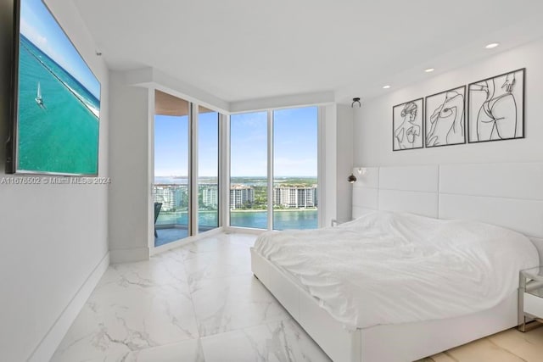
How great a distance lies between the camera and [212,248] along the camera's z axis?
439cm

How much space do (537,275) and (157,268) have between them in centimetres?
366

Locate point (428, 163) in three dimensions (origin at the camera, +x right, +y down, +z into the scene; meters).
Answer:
(1.86, -0.21, 3.26)

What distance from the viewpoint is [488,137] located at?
266 centimetres

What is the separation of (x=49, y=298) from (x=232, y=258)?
7.67 ft

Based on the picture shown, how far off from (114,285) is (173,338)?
1.32 meters

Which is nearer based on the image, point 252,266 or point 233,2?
point 233,2

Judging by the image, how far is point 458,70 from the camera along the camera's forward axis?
2963 mm

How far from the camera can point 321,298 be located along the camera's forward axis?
70.9 inches

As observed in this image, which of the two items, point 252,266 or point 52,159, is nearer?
point 52,159

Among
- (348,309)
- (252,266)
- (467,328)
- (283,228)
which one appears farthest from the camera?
(283,228)

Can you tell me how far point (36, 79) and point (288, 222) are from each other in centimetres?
457

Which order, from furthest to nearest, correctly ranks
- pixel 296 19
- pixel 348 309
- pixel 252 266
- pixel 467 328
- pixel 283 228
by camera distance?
pixel 283 228, pixel 252 266, pixel 296 19, pixel 467 328, pixel 348 309

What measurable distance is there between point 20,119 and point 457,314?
2674 millimetres

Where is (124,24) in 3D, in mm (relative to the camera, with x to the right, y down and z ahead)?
(-1328, -1416, 2496)

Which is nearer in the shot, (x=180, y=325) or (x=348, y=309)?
(x=348, y=309)

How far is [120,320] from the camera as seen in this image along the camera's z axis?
2.24 meters

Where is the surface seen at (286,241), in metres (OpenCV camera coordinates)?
(0.15, 0.59, 2.72)

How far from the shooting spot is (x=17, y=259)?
142 cm

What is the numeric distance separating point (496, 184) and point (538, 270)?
2.50 feet

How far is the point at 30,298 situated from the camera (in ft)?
5.05

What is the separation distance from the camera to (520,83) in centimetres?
242

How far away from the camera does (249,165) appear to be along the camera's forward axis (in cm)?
556
